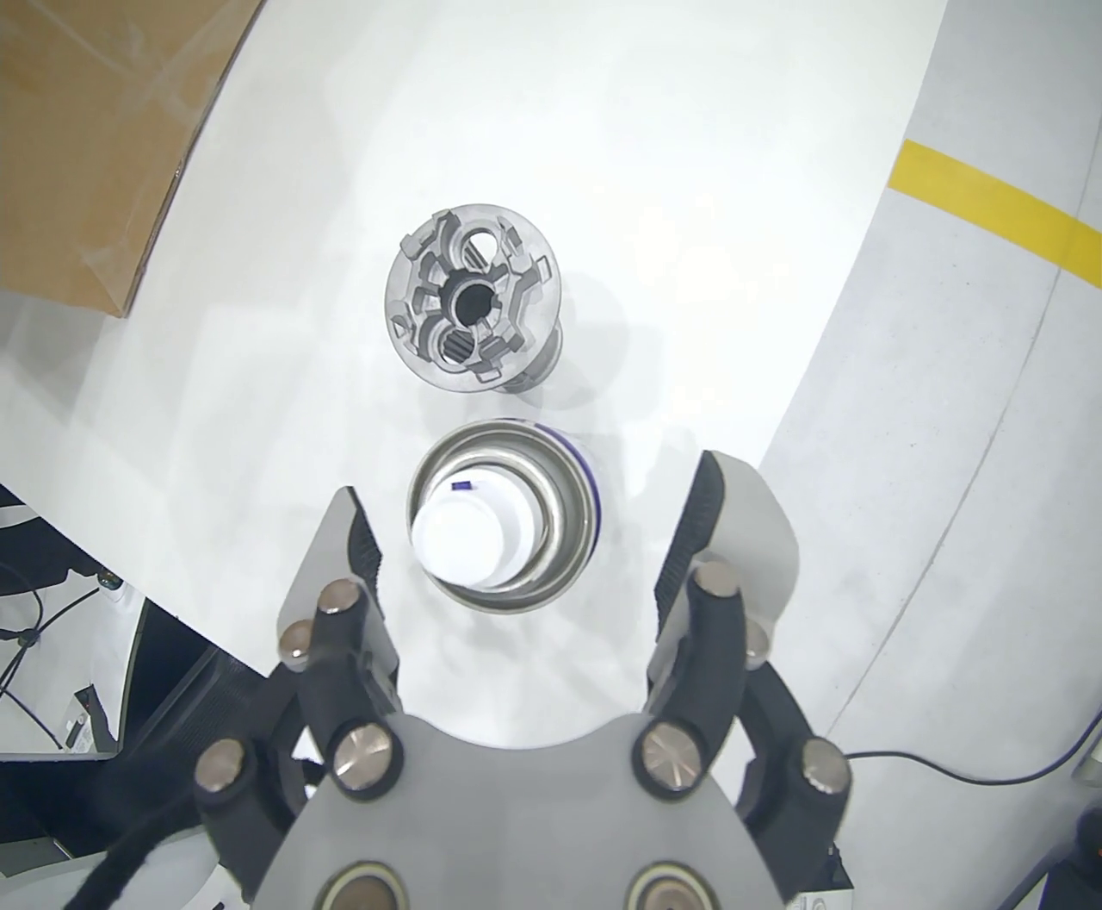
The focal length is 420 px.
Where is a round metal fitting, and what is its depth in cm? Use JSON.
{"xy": [472, 285], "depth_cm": 13.1}
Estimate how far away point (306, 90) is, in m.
0.201
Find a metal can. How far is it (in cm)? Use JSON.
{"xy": [461, 510], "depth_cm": 9.4}
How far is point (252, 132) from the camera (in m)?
0.209
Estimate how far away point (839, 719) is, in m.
0.714
